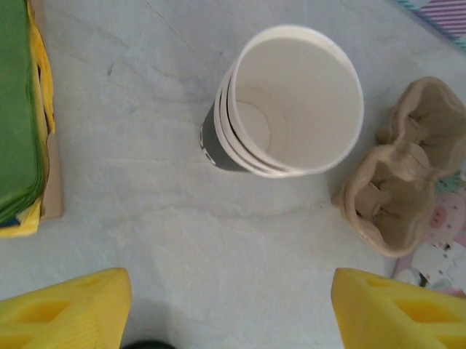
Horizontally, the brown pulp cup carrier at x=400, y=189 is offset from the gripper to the right.
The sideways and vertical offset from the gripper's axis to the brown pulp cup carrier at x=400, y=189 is 200mm right and 87mm down.
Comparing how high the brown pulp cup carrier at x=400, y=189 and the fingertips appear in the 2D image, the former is higher.
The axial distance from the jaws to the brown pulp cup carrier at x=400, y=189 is 221mm.
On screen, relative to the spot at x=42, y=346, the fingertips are higher.
